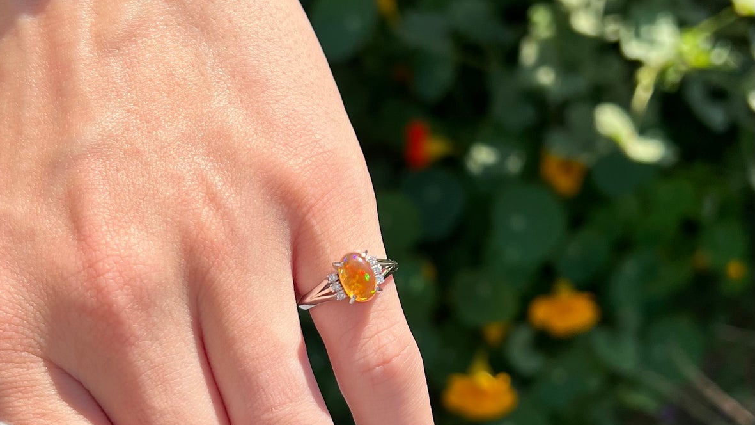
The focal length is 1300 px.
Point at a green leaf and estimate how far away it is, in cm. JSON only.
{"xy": [344, 11], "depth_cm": 76.2}
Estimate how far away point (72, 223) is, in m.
0.531
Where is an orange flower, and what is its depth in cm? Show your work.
Location: (480, 393)
Edge pixels: (443, 392), (516, 395)
Size in pixels = √((516 - 443)² + (395 - 392)²) = 73 px
True size ≈ 4.8 cm
Distance = focal length × true size / size in pixels = 1300 × 4.8 / 73 = 85.5 cm
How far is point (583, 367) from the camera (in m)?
0.870
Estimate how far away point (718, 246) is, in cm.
84.6
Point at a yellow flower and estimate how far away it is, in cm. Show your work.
Location: (564, 311)
Edge pixels: (527, 313), (599, 309)
Size in pixels = √((599 - 527)² + (313 - 309)²) = 72 px
True size ≈ 4.8 cm
Distance = focal length × true size / size in pixels = 1300 × 4.8 / 72 = 86.7 cm
